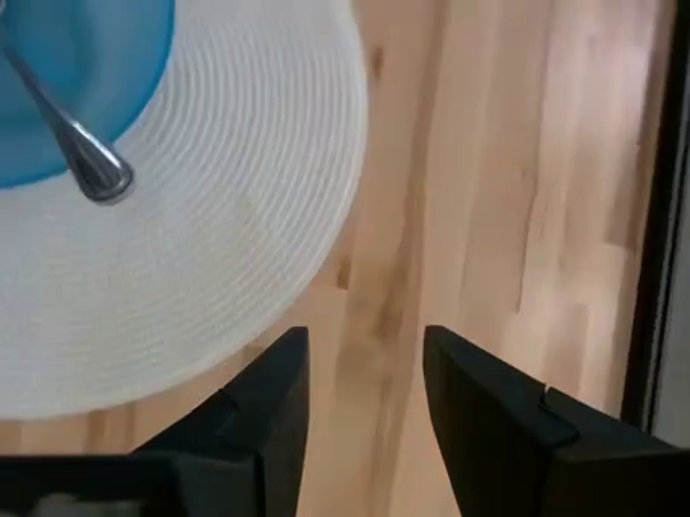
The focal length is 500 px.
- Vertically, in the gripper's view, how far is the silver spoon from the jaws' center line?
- Up by 2.4 cm
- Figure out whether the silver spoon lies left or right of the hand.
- Left
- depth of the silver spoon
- Around 19.5 cm
